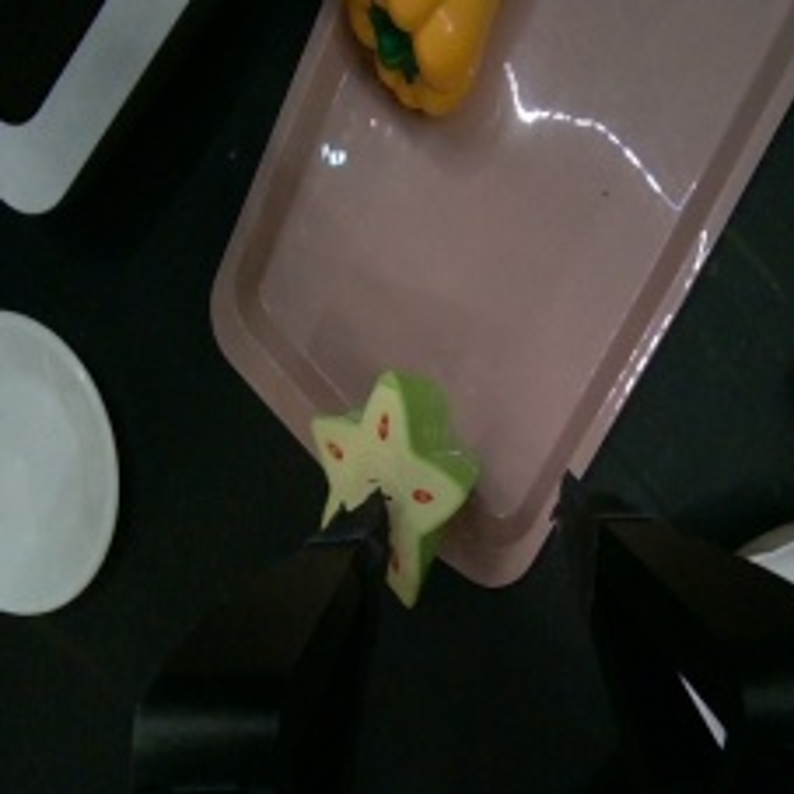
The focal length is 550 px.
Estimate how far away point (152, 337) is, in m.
0.223
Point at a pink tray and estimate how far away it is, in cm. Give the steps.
Location: (561, 267)
Edge pixels: (292, 91), (679, 302)
Size in the image = √((679 - 292)² + (302 - 91)²) = 441 px
True size ≈ 15.1 cm
Distance from the camera = focal length · true size / size in the image = 550 · 15.1 / 441 = 18.8 cm
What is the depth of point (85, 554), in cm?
22.9
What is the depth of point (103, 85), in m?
0.175
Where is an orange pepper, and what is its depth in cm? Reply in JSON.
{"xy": [428, 36], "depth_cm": 16.5}
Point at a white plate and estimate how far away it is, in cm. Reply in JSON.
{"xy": [50, 463], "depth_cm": 23.1}
